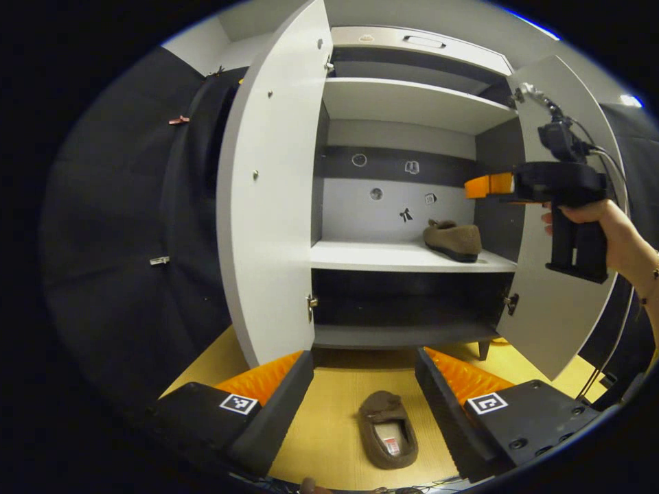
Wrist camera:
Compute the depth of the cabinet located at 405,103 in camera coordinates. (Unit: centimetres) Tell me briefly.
About 44 cm from the camera.
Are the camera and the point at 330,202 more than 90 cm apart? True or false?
False
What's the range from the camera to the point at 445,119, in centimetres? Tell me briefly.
Roughly 49 cm from the viewpoint.
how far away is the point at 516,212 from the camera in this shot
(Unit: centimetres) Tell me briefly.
38 cm, roughly.
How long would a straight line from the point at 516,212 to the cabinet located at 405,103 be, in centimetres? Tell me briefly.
Looks like 43 cm.
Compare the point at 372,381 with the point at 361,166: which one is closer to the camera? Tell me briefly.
The point at 372,381, it seems.
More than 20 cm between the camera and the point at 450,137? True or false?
True
